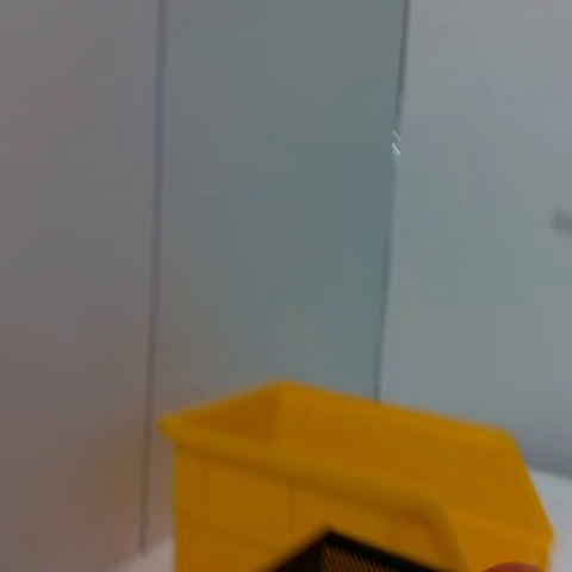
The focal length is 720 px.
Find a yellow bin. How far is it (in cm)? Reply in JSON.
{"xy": [284, 461], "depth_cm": 40.9}
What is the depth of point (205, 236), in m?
0.562
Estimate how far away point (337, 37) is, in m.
0.724
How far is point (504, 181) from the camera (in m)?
0.842
